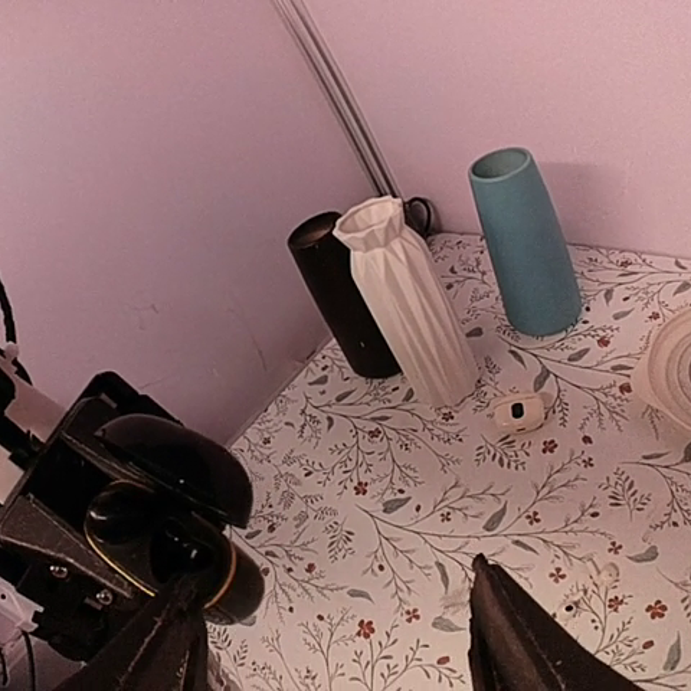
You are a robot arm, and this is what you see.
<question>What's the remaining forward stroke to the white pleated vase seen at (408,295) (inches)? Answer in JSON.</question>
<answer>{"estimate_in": 15}</answer>
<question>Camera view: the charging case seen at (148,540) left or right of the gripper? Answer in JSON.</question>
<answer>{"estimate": "left"}</answer>
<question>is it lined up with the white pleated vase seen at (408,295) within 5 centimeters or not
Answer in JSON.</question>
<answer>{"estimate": false}</answer>
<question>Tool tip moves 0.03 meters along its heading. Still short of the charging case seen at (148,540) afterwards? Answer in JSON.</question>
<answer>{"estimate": false}</answer>
